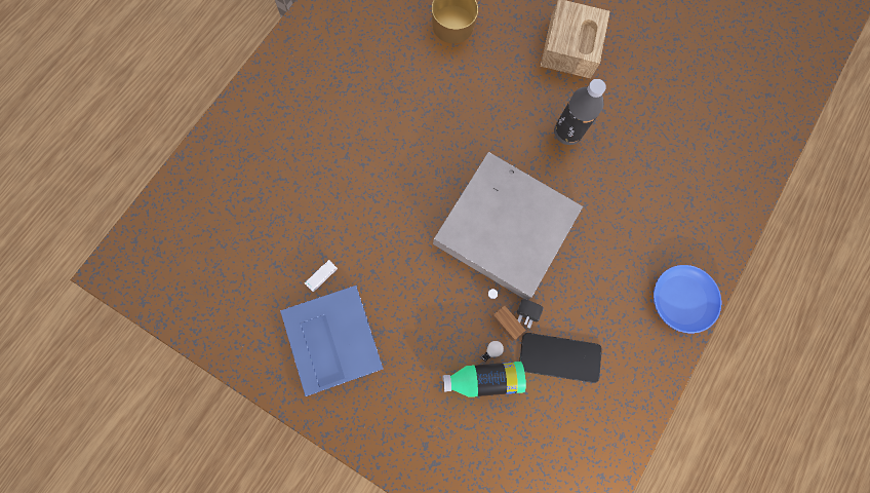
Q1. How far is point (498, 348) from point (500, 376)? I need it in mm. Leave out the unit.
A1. 58

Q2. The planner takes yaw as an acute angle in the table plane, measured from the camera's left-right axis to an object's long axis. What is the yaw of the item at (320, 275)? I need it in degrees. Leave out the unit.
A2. 46

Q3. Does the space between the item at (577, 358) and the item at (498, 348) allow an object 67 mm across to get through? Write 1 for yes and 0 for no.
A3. 0

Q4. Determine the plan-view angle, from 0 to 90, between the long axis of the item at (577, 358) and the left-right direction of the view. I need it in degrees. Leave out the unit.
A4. 9

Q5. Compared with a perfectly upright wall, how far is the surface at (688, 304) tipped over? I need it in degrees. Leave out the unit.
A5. 90

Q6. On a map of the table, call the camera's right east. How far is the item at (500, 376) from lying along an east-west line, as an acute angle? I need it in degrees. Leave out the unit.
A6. 5

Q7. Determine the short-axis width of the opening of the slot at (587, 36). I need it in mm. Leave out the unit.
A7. 35

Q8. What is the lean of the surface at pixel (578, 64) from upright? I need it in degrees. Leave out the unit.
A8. 0

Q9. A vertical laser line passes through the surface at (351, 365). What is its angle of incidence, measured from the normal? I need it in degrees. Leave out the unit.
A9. 0

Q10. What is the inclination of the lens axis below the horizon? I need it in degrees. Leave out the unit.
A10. 77

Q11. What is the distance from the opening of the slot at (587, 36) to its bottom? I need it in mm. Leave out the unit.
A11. 19

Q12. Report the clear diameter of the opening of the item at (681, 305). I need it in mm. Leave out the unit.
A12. 131

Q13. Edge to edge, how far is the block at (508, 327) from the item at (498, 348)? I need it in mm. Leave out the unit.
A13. 22

